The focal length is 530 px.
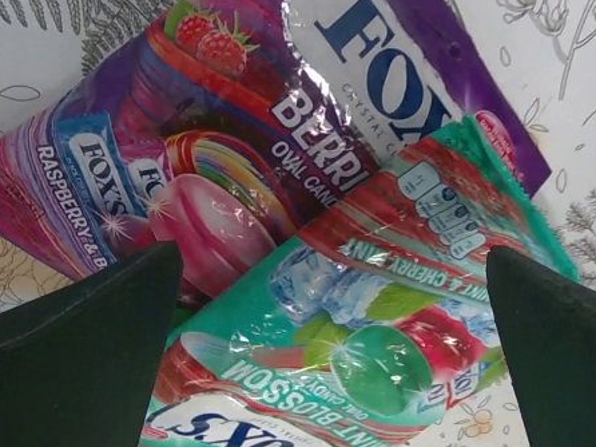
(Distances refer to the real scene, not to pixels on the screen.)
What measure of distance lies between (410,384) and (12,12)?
184 mm

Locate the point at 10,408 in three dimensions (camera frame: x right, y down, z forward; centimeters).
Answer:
(-4.1, 2.6, 7.8)

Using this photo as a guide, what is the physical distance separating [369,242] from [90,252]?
9.0cm

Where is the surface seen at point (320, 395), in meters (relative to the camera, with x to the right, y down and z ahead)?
(0.008, 0.061, 0.190)

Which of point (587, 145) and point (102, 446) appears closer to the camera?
point (102, 446)

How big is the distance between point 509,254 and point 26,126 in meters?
0.145

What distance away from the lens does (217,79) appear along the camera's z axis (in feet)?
0.480

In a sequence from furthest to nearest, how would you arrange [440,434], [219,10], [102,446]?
[440,434] → [219,10] → [102,446]

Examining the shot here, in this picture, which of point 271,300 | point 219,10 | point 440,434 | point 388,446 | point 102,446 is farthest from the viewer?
point 440,434

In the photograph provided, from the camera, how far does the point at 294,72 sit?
145 mm

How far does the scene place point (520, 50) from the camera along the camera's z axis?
0.584ft

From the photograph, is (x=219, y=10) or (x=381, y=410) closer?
(x=219, y=10)

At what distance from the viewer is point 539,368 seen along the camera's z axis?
11.1 centimetres

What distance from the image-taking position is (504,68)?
7.11 inches

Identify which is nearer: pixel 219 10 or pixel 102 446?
pixel 102 446

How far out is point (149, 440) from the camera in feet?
0.637

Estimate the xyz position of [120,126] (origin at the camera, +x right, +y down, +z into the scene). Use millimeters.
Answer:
(-51, -28, 154)

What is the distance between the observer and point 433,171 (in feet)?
0.495

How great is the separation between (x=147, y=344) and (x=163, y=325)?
0.013 m

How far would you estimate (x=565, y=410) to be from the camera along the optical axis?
9.9 cm

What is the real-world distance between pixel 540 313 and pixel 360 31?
89mm

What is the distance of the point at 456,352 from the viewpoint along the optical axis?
0.192 m
